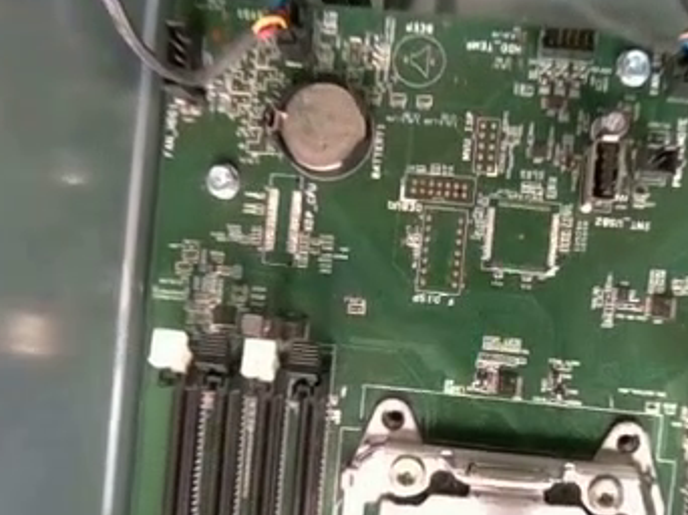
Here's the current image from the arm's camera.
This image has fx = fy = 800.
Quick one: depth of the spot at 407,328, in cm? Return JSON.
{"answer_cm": 18.9}

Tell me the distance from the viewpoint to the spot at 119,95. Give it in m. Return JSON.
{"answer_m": 0.188}

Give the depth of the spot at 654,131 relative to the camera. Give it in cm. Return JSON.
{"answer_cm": 18.2}

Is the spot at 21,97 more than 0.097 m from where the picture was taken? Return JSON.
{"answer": true}

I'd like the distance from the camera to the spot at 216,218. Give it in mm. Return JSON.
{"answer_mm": 199}

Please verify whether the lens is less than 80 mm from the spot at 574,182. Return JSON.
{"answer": false}

